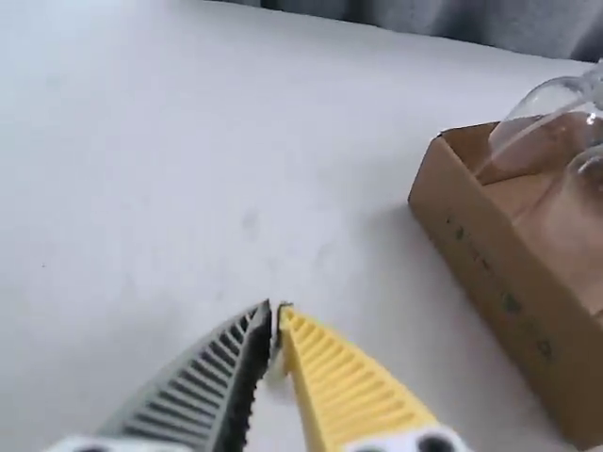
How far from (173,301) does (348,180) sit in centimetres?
13.8

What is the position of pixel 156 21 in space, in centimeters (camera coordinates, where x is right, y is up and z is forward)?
(-13.2, 18.8, 38.8)

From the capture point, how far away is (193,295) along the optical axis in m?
0.22

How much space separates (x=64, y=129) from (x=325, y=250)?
193 mm

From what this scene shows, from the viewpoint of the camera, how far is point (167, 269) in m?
0.23

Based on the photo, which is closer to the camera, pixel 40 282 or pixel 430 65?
pixel 40 282

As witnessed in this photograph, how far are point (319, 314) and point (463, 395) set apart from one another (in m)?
0.08

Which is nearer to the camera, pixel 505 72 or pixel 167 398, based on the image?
pixel 167 398

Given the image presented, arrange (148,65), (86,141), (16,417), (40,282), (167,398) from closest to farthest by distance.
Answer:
(167,398), (16,417), (40,282), (86,141), (148,65)

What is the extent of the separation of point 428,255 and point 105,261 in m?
0.18

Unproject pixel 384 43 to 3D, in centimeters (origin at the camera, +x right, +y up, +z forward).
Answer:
(7.9, 17.8, 41.2)

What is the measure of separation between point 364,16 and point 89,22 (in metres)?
0.26

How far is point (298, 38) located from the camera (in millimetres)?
399

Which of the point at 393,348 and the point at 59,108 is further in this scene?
the point at 59,108

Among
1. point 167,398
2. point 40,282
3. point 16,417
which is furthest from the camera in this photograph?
point 40,282

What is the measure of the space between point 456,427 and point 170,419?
15.7 centimetres

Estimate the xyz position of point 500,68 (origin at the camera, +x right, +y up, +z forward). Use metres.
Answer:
(0.189, 0.152, 0.408)

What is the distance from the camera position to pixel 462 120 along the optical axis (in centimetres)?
34.5

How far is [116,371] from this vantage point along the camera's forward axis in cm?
19.3

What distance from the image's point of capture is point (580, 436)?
0.19 meters

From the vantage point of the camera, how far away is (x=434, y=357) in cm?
21.6

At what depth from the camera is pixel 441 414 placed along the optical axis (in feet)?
0.65

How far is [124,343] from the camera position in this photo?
0.20 metres
